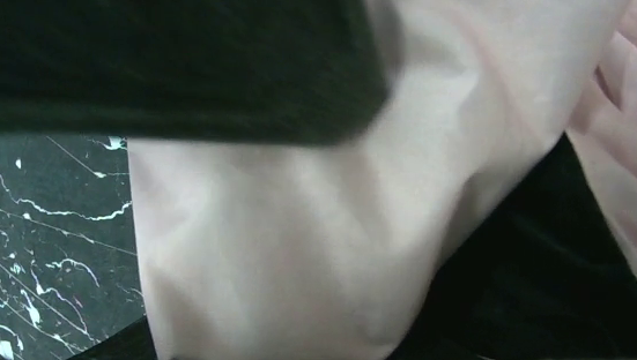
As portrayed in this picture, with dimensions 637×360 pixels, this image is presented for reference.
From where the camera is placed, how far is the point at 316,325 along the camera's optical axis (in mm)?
70

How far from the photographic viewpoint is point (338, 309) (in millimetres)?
70

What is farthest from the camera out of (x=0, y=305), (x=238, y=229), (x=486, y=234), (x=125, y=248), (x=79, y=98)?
(x=0, y=305)

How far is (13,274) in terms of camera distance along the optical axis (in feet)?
0.86

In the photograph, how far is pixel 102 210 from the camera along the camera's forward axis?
0.709 feet

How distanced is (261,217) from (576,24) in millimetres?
52

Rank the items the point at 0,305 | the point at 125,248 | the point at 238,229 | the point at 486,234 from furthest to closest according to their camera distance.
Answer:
the point at 0,305 > the point at 125,248 > the point at 486,234 > the point at 238,229

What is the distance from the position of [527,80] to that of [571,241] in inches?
2.55

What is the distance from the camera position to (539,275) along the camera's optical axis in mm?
127

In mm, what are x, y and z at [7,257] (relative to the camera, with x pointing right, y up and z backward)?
(-170, -42, -261)

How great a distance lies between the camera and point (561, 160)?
4.84 inches

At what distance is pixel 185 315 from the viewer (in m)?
0.07

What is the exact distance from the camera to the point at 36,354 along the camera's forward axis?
26.3 centimetres

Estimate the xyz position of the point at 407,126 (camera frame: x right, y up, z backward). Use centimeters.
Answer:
(1.2, 0.7, -6.7)

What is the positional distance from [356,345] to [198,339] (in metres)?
0.02

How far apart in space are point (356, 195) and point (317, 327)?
0.065ft

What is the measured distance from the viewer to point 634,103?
11.5 cm

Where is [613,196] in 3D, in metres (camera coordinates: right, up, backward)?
(0.067, -0.004, -0.116)

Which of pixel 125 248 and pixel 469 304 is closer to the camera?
pixel 469 304

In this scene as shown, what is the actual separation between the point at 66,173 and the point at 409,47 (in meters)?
0.20

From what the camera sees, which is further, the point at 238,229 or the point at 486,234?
the point at 486,234

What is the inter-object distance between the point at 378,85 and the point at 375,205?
0.63 inches

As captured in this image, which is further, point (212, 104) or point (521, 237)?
point (521, 237)
